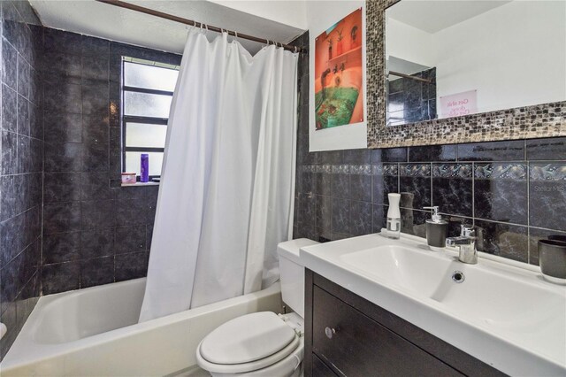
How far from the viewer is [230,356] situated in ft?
3.67

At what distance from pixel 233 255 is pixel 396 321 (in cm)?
124

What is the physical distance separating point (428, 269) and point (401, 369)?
40cm

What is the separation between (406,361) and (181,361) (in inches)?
50.1

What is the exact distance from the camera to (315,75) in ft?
5.75

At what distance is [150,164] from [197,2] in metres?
1.30

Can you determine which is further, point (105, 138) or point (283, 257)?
point (105, 138)

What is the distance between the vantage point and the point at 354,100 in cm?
144

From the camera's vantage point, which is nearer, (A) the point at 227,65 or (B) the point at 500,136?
(B) the point at 500,136

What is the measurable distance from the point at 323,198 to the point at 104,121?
1.69m

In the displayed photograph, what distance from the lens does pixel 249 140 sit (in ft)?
5.70

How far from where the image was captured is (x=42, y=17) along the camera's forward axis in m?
1.63

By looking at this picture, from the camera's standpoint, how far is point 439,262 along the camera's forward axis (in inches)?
35.4

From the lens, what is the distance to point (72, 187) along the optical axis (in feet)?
5.96

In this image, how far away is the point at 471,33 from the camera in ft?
3.11

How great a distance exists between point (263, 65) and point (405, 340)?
1.75 m

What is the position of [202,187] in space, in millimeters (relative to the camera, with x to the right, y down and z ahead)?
(-497, -8, 1588)

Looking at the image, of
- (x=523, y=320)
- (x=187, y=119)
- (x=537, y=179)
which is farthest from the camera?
(x=187, y=119)

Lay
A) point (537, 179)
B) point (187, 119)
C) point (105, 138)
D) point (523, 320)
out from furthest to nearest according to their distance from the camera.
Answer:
point (105, 138), point (187, 119), point (537, 179), point (523, 320)

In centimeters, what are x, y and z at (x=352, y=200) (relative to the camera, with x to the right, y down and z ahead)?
(40, 7, 147)

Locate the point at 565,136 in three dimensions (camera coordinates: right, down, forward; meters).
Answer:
(0.80, -0.15, 0.73)

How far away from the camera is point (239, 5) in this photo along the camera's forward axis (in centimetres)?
157

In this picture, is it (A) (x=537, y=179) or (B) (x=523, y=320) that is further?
(A) (x=537, y=179)
